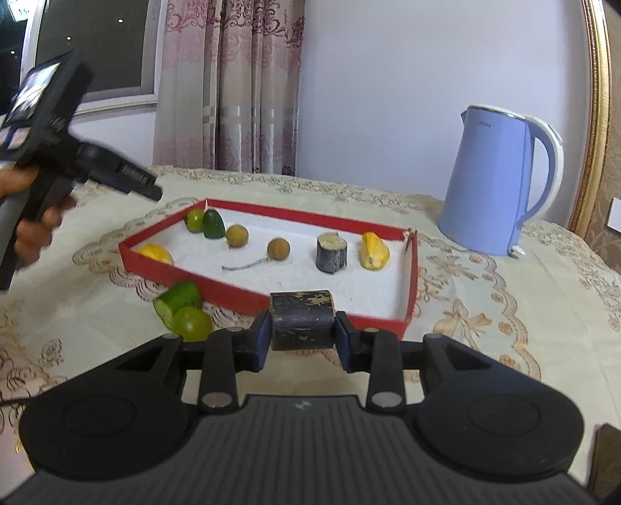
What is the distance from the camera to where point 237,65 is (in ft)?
2.986

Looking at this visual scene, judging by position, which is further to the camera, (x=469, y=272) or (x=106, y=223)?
(x=106, y=223)

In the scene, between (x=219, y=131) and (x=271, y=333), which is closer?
(x=271, y=333)

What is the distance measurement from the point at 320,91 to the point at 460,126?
67.6 cm

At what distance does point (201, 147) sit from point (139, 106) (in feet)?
1.172

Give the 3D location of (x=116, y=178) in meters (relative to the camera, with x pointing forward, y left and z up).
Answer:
(0.187, 0.143, 0.053)

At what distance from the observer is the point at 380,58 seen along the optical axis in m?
1.039

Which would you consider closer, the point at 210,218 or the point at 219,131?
the point at 210,218

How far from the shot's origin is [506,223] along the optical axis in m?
0.378

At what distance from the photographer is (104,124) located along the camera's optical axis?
0.862 meters

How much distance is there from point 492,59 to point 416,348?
124.6 centimetres

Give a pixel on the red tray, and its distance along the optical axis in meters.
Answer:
(241, 297), 0.242 meters

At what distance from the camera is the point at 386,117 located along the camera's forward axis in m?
1.129

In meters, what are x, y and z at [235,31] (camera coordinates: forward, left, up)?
(0.837, 0.246, 0.795)

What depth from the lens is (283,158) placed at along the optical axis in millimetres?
1379

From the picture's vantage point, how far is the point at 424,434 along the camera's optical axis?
0.143 feet

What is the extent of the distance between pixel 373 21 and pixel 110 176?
1.325 m

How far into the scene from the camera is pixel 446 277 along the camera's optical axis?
1.073 feet
